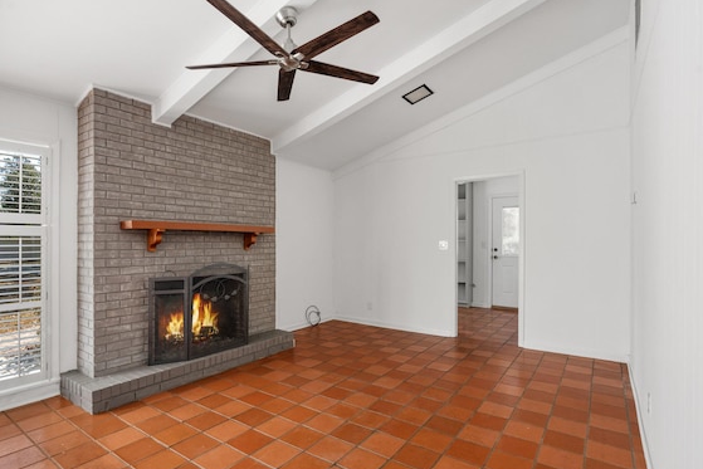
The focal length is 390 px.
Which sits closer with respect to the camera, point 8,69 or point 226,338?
point 8,69

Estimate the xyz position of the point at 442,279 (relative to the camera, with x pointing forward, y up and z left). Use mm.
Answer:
(5238, -618, -1222)

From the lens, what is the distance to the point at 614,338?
4.16 m

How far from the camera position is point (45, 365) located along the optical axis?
321cm

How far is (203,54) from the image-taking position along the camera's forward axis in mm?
3135

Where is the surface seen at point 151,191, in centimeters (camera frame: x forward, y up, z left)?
(364, 41, 191)

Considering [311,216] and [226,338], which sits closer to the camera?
[226,338]

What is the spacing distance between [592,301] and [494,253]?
309 centimetres

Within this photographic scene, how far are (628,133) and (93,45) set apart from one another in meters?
4.95

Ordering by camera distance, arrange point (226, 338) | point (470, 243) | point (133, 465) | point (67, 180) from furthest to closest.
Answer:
point (470, 243)
point (226, 338)
point (67, 180)
point (133, 465)

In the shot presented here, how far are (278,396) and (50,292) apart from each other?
7.07 ft

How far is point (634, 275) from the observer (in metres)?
3.62

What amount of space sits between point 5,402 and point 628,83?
643 cm

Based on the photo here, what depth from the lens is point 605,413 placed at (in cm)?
294

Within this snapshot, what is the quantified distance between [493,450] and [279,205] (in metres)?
3.88

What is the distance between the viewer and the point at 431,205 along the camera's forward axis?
17.6 ft

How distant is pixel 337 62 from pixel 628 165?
3167 millimetres

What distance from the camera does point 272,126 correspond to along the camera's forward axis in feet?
15.4

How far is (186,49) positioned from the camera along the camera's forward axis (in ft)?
10.0

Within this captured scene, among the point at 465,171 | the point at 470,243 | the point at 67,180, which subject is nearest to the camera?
the point at 67,180

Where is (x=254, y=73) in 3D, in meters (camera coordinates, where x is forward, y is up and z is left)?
(3.54, 1.47, 0.89)

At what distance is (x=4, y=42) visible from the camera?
2.61 m

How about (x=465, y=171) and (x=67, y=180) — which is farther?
(x=465, y=171)
